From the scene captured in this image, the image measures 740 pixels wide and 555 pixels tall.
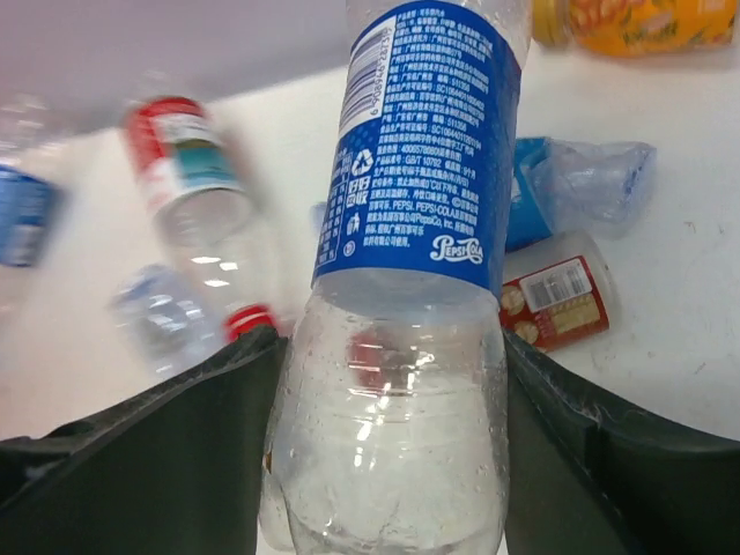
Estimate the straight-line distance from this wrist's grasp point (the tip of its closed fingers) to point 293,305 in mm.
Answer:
210

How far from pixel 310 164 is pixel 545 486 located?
1.049 ft

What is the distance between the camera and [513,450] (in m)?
0.114

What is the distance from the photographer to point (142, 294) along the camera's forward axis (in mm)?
352

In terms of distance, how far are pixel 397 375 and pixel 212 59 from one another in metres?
0.363

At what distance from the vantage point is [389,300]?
10.9 cm

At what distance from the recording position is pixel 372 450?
9.9cm

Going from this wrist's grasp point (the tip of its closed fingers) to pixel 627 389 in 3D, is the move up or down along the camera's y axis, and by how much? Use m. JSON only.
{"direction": "down", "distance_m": 0.044}

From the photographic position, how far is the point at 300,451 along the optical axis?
0.343 feet

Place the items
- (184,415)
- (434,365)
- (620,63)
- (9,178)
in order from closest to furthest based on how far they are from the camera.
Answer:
(184,415)
(434,365)
(620,63)
(9,178)

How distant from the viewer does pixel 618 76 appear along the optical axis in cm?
31.6

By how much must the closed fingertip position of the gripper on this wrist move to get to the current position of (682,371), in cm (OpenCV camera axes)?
(16.7, 3.3, 11.5)

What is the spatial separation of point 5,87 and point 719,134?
1.725ft

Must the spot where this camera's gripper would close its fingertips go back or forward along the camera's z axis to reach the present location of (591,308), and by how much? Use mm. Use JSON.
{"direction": "forward", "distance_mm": 94}

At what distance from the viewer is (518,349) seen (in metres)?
0.120

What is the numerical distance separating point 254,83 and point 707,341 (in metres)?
0.370

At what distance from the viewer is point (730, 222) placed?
10.80 inches

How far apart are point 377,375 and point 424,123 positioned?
0.059 meters

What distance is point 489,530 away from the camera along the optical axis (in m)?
0.099

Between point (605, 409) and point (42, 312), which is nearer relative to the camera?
point (605, 409)

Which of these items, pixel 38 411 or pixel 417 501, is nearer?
pixel 417 501

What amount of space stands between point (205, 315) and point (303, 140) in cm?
14.9

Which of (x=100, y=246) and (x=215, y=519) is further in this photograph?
(x=100, y=246)

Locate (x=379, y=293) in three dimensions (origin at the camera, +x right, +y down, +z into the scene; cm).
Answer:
(0.2, 0.3, 10.9)

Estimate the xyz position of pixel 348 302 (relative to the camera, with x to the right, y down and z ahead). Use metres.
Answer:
(-0.005, 0.005, 0.111)

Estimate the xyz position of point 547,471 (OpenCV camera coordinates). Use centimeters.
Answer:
(3.3, 3.6, 9.2)

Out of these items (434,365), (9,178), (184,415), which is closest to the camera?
(184,415)
